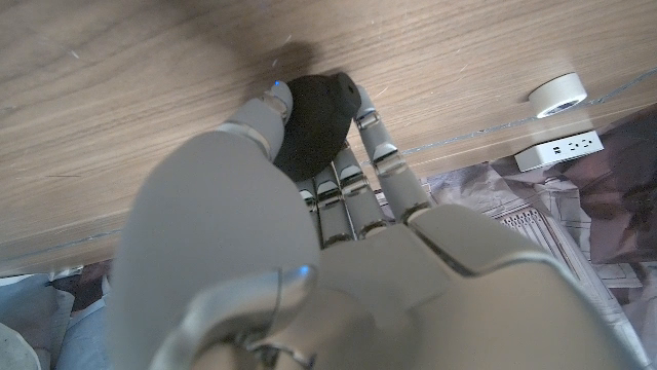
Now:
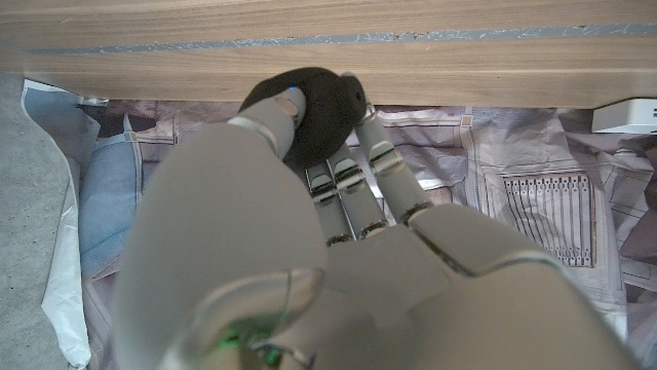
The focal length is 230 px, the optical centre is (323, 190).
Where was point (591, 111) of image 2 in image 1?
[513, 156]
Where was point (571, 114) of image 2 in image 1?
[499, 161]
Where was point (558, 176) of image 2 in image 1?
[515, 214]
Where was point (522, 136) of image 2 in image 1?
[473, 188]
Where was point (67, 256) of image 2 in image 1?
out of view
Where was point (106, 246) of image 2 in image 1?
out of view
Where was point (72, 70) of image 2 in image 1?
[50, 258]
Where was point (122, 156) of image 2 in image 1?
[102, 324]
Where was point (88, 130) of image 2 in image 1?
[60, 305]
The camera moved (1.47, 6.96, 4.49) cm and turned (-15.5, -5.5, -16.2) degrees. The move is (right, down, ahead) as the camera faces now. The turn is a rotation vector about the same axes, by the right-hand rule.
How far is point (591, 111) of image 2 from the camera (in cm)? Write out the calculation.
Match in image 1: (513, 156)
Lens distortion: small, but non-square pixels can throw off triangulation
Estimated depth ~ 48.4 cm
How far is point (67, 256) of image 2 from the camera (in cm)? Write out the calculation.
Match in image 1: out of view, so can't triangulate
Estimated depth ~ 63.8 cm
